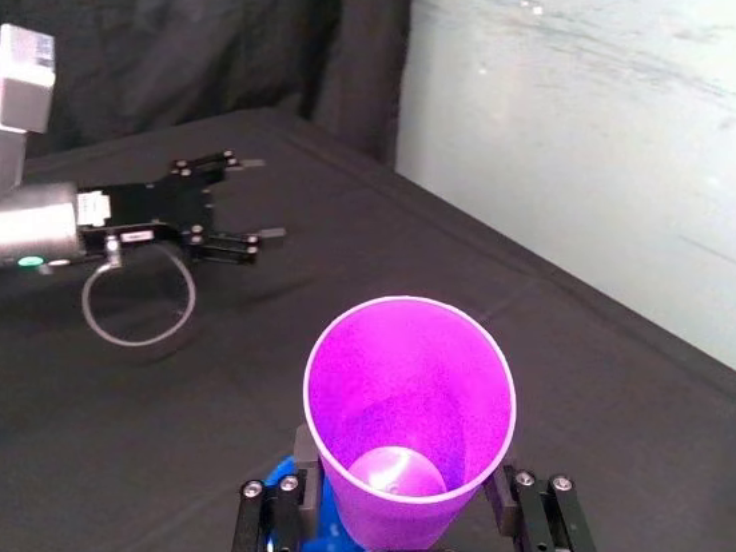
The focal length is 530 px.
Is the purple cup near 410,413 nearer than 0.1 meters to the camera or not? no
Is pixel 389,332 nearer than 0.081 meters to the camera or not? no
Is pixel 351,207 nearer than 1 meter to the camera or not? yes
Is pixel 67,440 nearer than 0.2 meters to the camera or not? no
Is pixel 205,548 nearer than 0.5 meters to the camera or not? yes
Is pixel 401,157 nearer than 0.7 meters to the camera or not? no
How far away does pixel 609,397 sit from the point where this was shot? 0.436 meters
